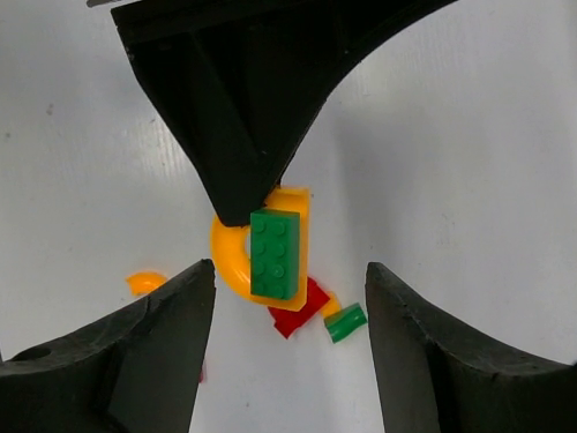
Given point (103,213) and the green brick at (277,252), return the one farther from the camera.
Point (103,213) is farther.
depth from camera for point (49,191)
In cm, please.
Close to 37.6 cm.
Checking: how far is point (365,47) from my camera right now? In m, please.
Roughly 0.123 m from the viewpoint.
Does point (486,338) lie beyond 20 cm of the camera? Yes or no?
No
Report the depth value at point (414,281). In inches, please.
14.7 in from the camera.
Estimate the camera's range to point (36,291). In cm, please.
Point (36,291) sits about 38.2 cm away.
